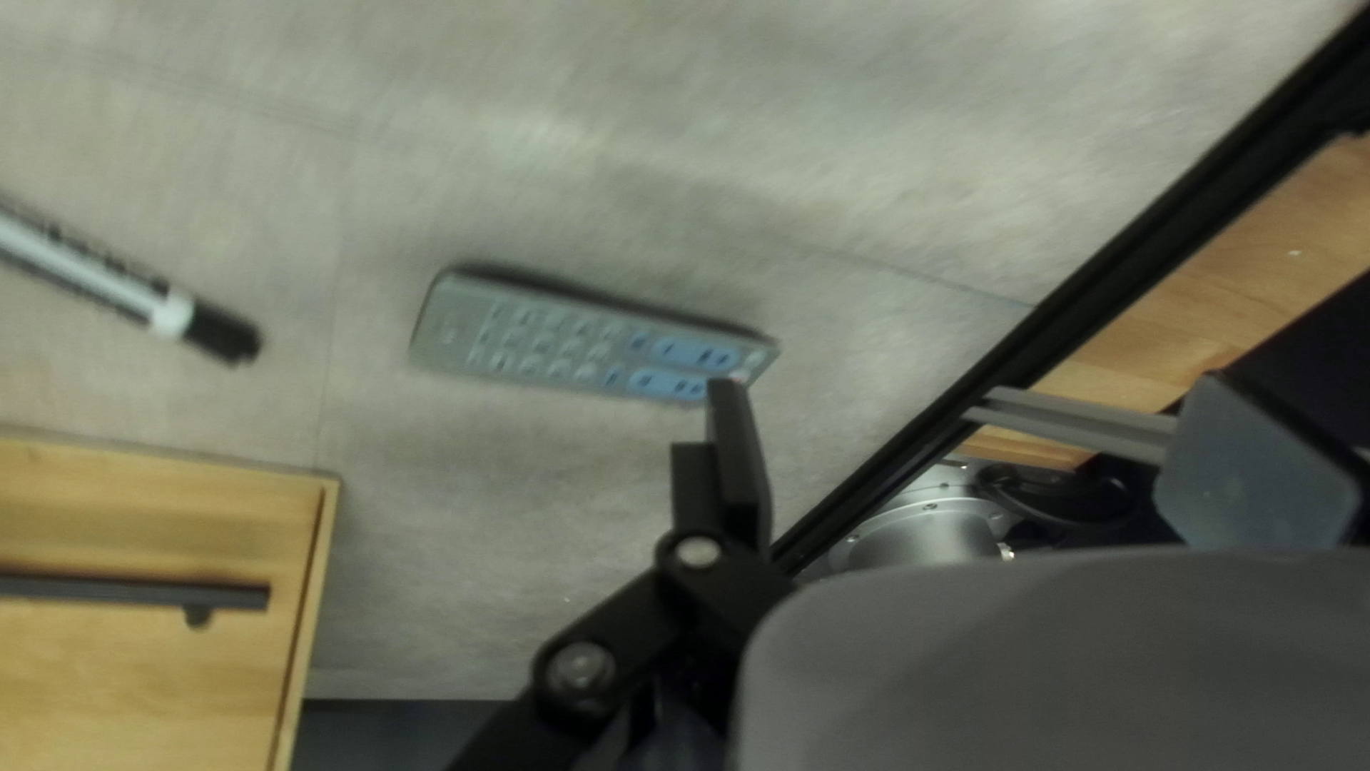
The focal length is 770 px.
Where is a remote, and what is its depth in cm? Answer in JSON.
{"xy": [571, 336], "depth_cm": 30.4}
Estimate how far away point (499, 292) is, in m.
0.277
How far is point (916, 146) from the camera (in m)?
0.280
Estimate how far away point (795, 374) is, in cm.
38.4
